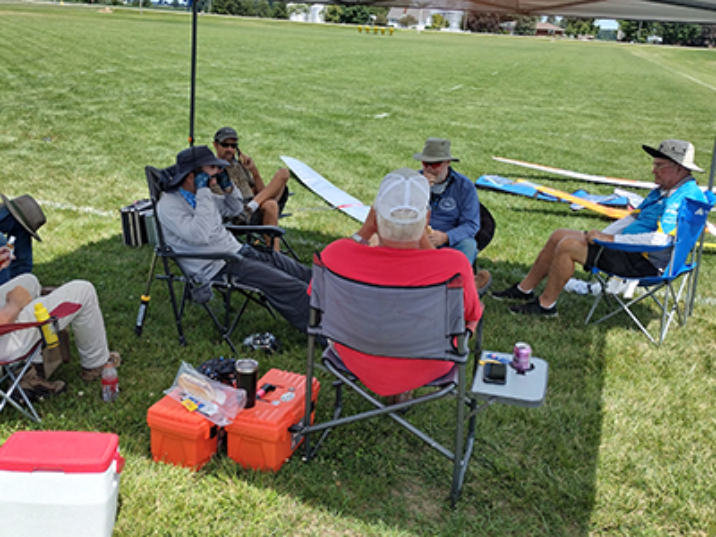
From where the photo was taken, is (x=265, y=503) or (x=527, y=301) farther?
(x=527, y=301)

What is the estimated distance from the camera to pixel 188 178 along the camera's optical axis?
455 centimetres

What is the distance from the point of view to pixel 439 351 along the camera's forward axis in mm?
3035

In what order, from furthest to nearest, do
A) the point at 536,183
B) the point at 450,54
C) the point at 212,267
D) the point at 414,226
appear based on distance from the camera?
the point at 450,54, the point at 536,183, the point at 212,267, the point at 414,226

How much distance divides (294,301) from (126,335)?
3.85 ft

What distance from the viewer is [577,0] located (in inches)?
232

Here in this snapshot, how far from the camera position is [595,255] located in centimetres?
515

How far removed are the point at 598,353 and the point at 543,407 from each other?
927 mm

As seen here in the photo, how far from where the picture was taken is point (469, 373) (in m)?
4.35

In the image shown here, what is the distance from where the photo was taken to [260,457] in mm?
3316

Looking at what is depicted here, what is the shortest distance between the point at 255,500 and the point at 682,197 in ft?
11.5

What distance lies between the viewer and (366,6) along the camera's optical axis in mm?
6105

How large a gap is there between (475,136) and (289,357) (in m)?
9.96

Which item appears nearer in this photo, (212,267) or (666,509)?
(666,509)

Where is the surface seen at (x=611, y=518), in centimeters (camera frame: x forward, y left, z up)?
(322, -112, -111)

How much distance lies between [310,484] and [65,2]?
7416 cm

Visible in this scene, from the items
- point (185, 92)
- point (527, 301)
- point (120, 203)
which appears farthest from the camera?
point (185, 92)

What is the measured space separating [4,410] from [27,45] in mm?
24442

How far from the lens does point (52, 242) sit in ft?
20.3

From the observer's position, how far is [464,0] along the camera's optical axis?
6.01 metres

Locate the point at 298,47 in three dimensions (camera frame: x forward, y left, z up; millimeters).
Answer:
(34845, 3000, 10996)

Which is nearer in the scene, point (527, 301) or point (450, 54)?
point (527, 301)

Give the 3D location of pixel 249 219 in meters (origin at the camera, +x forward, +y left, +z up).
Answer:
(5.88, 0.91, 0.41)
